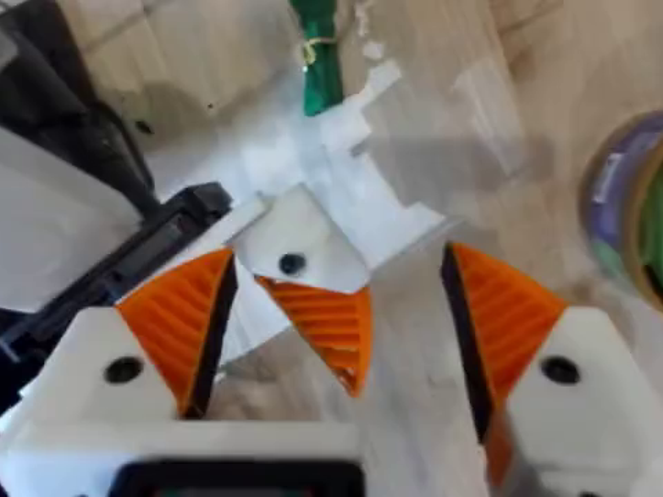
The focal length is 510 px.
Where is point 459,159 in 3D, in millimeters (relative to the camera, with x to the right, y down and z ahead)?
(93, -65, 368)

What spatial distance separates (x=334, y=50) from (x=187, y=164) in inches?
5.53

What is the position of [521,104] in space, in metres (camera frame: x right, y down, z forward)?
(0.134, -0.102, 0.356)

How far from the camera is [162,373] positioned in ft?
0.396

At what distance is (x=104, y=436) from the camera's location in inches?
3.98

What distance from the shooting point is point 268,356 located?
0.411 metres

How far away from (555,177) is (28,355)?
13.36 inches

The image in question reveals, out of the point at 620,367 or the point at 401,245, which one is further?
the point at 401,245

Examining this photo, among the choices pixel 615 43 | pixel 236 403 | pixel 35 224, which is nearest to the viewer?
pixel 35 224

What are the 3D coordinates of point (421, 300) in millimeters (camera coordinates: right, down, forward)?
(69, 40, 390)

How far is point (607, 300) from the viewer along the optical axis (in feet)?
1.239

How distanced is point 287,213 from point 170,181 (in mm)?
215

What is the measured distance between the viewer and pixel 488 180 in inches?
14.51

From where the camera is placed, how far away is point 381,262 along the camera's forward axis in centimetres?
38.8

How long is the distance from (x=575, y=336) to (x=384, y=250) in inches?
10.15

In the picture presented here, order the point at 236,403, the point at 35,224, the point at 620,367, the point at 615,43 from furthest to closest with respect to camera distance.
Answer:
1. the point at 236,403
2. the point at 615,43
3. the point at 35,224
4. the point at 620,367

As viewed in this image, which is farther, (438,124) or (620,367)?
(438,124)

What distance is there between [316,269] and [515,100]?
0.226 meters

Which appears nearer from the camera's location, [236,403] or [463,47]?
[463,47]

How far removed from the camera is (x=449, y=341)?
394 mm

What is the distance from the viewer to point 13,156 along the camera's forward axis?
0.148 meters

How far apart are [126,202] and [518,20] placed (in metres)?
0.290

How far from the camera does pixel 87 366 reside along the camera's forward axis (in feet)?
0.389
